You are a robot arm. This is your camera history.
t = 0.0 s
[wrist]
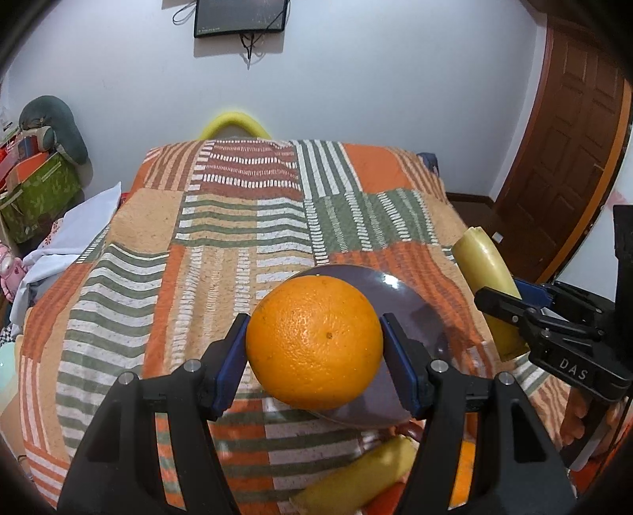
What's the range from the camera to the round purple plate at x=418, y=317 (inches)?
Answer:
About 10.0 inches.
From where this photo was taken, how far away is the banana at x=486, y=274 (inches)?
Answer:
About 5.8 inches.
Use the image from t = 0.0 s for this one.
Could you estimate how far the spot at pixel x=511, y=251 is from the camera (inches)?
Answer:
About 54.2 inches.
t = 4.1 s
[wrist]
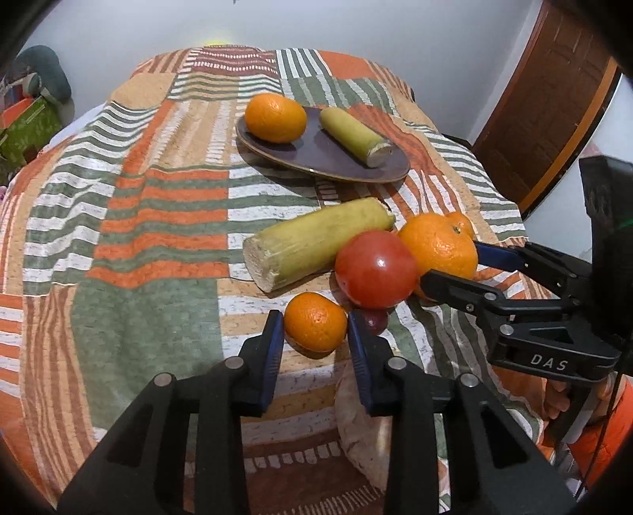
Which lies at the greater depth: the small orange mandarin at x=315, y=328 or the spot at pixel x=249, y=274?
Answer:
The spot at pixel x=249, y=274.
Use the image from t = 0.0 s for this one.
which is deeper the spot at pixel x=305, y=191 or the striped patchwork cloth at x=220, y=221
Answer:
The spot at pixel x=305, y=191.
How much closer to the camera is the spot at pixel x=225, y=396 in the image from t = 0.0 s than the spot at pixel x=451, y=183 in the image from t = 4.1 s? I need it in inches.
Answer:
8.1 inches.
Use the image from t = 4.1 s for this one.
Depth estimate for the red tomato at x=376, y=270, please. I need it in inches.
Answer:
About 5.0 inches.
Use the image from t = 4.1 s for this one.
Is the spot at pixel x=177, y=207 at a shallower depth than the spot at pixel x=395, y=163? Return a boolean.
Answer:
True
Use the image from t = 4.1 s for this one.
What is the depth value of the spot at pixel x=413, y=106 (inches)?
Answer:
About 17.7 inches.
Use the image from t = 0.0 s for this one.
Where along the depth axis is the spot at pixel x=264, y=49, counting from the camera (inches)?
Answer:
About 31.1 inches.
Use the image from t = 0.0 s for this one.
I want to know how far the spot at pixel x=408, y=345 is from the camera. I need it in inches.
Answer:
About 3.3 inches.
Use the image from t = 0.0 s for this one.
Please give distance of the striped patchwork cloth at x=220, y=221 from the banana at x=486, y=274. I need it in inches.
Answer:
About 12.9 inches.
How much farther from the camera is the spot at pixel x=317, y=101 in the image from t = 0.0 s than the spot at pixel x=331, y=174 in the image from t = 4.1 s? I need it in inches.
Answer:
33.8 inches.
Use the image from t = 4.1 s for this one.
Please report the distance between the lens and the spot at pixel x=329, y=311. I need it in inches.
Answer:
About 4.6 inches.
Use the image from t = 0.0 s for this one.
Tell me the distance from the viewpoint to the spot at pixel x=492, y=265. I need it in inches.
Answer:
About 5.8 inches.
